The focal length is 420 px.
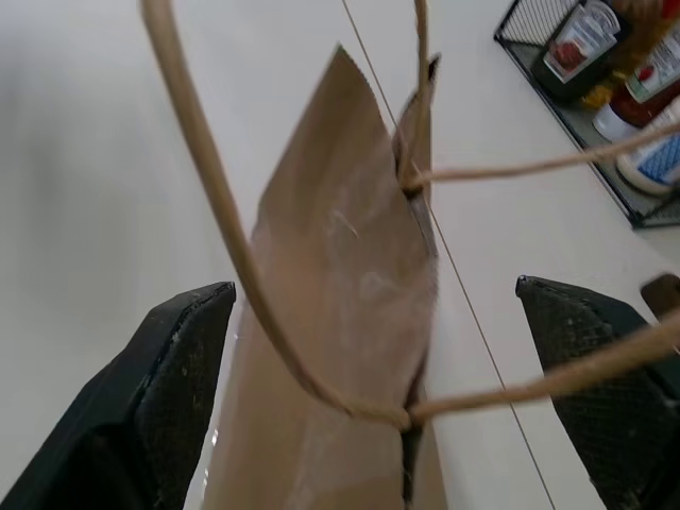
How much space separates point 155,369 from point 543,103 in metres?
0.553

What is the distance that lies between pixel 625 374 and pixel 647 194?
46.2 centimetres

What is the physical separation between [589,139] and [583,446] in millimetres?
492

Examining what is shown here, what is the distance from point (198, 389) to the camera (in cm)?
7.8

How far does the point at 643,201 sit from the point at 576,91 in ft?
0.478

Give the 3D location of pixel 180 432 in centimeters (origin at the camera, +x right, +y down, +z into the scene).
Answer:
(-2.6, 3.0, 7.0)

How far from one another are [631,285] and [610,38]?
0.260m

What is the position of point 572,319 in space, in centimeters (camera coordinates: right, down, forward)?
(4.6, 1.3, 8.1)

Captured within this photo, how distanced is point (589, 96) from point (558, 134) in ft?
0.216

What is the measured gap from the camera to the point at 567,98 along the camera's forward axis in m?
0.481

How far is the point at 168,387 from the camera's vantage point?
0.216 feet

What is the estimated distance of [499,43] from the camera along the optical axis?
0.544 meters

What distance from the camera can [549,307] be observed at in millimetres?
90

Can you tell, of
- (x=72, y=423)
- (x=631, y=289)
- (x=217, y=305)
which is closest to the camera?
(x=72, y=423)

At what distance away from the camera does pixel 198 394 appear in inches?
3.07

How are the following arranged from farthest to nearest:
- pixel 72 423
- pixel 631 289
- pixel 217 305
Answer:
1. pixel 631 289
2. pixel 217 305
3. pixel 72 423

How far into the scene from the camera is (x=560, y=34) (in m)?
0.467

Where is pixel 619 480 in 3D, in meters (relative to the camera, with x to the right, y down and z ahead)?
(0.046, 0.037, 0.067)

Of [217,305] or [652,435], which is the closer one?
[652,435]

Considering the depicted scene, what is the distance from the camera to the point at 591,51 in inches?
17.57

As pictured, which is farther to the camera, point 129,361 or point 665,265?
point 665,265

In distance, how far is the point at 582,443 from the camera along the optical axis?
77 millimetres
